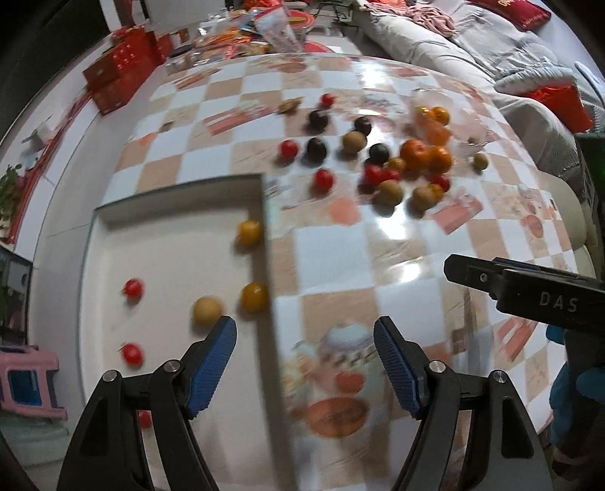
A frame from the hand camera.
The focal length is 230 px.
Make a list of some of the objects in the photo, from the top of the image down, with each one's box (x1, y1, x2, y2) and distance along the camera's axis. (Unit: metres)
red cherry tomato: [321, 93, 335, 108], 0.268 m
brown round fruit: [342, 131, 367, 154], 0.231 m
red cherry tomato: [279, 139, 299, 160], 0.229 m
brown round fruit: [400, 139, 431, 173], 0.219 m
brown round fruit: [473, 153, 489, 171], 0.239 m
red cherry tomato: [363, 165, 383, 187], 0.219 m
red cherry tomato: [313, 168, 335, 193], 0.216 m
red cherry tomato: [382, 168, 400, 182], 0.221 m
red cherry tomato: [431, 175, 451, 192], 0.221 m
brown round fruit: [375, 180, 404, 207], 0.209 m
brown round fruit: [411, 186, 438, 212], 0.211 m
brown round fruit: [237, 220, 262, 248], 0.190 m
red cherry tomato: [122, 278, 144, 300], 0.170 m
brown round fruit: [241, 282, 268, 313], 0.176 m
brown round fruit: [193, 296, 223, 326], 0.160 m
red cherry tomato: [121, 343, 144, 369], 0.149 m
red cherry tomato: [138, 410, 152, 429], 0.141 m

